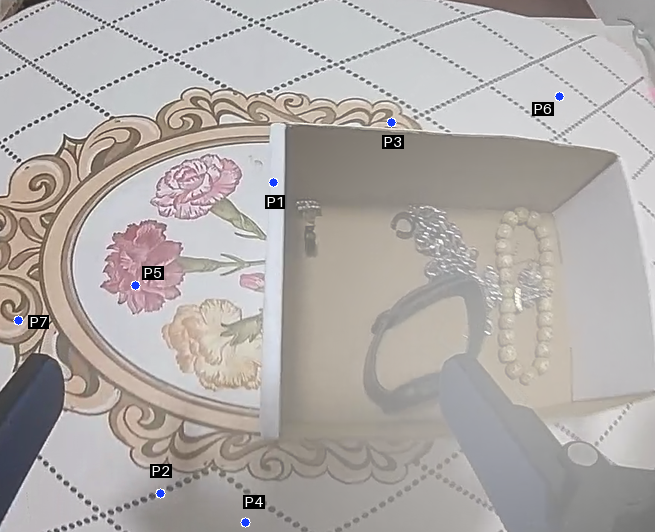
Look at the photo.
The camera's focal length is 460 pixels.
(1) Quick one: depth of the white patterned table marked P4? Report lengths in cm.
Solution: roughly 19.5cm
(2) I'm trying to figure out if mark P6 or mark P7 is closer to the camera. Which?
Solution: mark P7
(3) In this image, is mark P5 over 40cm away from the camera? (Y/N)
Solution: N
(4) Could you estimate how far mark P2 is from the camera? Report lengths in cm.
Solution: roughly 19.3cm
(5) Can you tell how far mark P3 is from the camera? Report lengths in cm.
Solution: roughly 26.8cm
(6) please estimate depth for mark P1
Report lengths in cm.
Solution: roughly 16.8cm
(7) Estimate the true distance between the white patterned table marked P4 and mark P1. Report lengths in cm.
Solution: roughly 15.9cm
